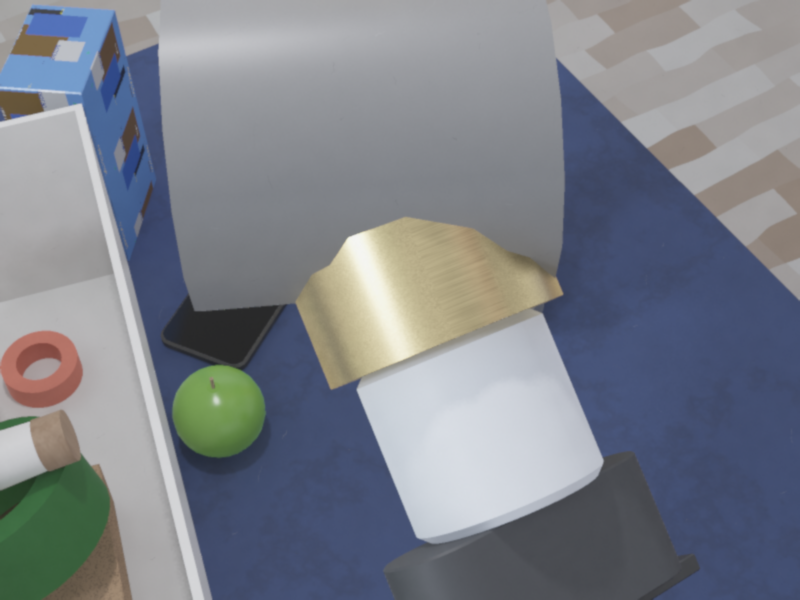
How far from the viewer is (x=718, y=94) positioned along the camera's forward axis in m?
2.159

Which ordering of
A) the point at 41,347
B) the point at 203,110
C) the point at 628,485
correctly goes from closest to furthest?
1. the point at 203,110
2. the point at 628,485
3. the point at 41,347

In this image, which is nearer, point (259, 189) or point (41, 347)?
point (259, 189)

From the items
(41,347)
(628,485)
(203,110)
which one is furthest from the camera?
(41,347)

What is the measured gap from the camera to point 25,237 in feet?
3.130

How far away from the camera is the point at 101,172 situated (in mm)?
945

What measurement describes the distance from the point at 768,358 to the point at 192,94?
668mm

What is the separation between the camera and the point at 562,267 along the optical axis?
3.306 ft

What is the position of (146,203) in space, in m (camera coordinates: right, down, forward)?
(-0.199, -0.076, 1.053)

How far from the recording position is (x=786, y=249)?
195.5cm

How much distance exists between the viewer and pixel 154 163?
1086 millimetres

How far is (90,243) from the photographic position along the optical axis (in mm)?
979

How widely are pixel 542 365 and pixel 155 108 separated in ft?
2.586

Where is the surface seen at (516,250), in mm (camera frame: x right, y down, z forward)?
(34, -15, 394)

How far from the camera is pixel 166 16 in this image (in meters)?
0.386

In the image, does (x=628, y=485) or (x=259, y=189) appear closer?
(x=259, y=189)

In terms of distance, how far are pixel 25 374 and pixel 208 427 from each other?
16.8 cm

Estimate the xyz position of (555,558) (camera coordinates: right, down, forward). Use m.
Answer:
(0.046, 0.077, 0.398)

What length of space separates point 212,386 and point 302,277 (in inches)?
19.36

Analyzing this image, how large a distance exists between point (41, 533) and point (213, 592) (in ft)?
0.501

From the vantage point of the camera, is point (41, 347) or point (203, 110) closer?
point (203, 110)

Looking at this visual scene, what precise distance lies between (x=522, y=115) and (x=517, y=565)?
13.0 centimetres

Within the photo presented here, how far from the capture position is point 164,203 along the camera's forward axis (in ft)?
3.472
